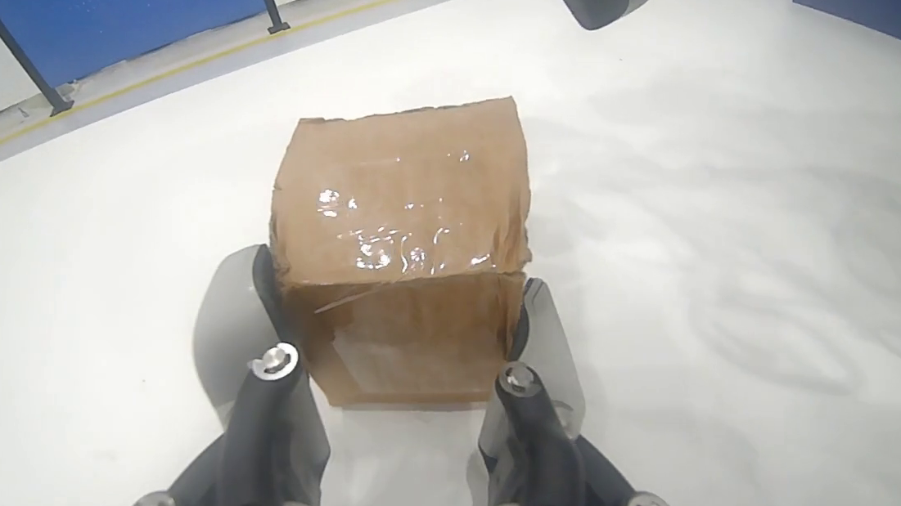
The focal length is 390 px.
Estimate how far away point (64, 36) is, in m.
2.134
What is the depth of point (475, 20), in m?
0.410
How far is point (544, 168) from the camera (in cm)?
23.8
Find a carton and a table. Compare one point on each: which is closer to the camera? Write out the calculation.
Carton: pixel (401, 215), depth ≈ 10.6 cm
Table: pixel (716, 266), depth ≈ 17.4 cm
Comparison: 10.6 < 17.4
Closer: carton
